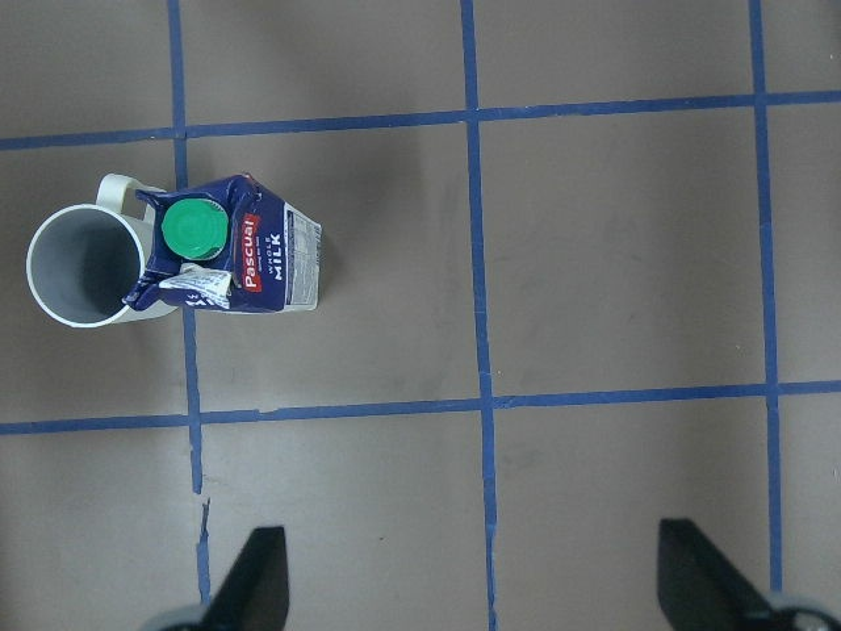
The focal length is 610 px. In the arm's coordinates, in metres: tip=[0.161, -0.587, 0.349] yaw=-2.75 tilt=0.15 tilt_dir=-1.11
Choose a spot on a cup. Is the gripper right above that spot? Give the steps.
Cup: at (83, 267)
Going straight down, the gripper lands at: (444, 399)
Offset right in the image ≈ -0.275 m
Offset up in the image ≈ 0.110 m
Image right, in the arm's axes = (cos(yaw), sin(yaw)) = (cos(-2.75), sin(-2.75)) = (-0.924, -0.382)
Image up, in the arm's axes = (-sin(yaw), cos(yaw)) = (0.382, -0.924)
Move = offset right · image right + offset up · image up = -0.275 · (-0.924, -0.382) + 0.110 · (0.382, -0.924) = (0.296, 0.003) m
Goal = tip + move = (0.161, -0.587) + (0.296, 0.003) = (0.457, -0.584) m
Distance to move = √(0.296² + 0.003²) = 0.296 m
Lined up (within 0.02 m)? 0.296 ≥ 0.02, so no
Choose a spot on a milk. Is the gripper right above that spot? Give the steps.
Milk: at (230, 251)
Going straight down, the gripper lands at: (444, 399)
Offset right in the image ≈ -0.112 m
Offset up in the image ≈ 0.098 m
Image right, in the arm's axes = (cos(yaw), sin(yaw)) = (cos(-2.75), sin(-2.75)) = (-0.924, -0.382)
Image up, in the arm's axes = (-sin(yaw), cos(yaw)) = (0.382, -0.924)
Move = offset right · image right + offset up · image up = -0.112 · (-0.924, -0.382) + 0.098 · (0.382, -0.924) = (0.141, -0.048) m
Goal = tip + move = (0.161, -0.587) + (0.141, -0.048) = (0.302, -0.635) m
Distance to move = √(0.141² + (-0.048)²) = 0.149 m
Lined up (within 0.02 m)? 0.149 ≥ 0.02, so no
